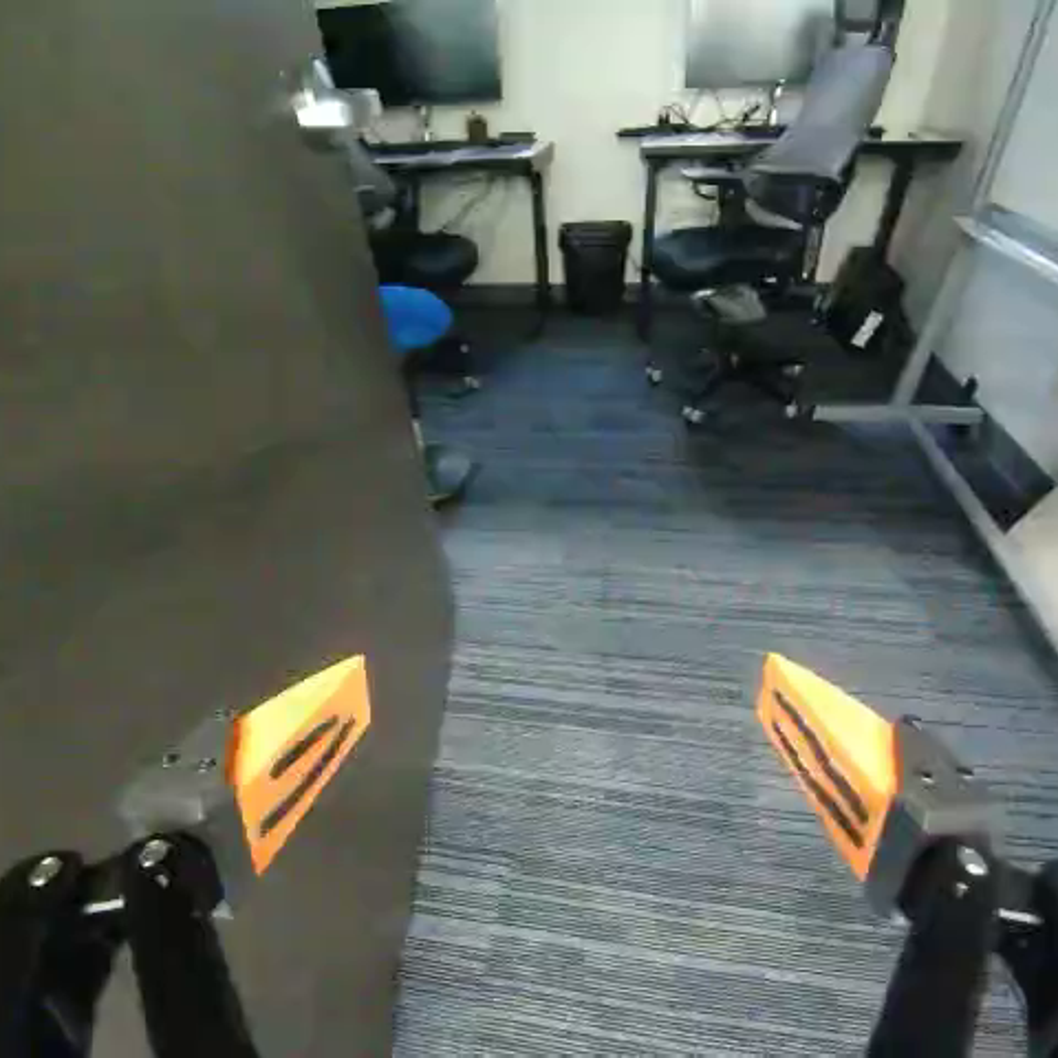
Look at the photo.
Input: Not the length, the width: how wide is the bin (feet)?
Output: 1.0
Input: depth from camera for the bin
Report lengths in feet.
Output: 8.8
Input: Next, the distance between the bin and the door. Report lengths in feet.
Output: 9.2
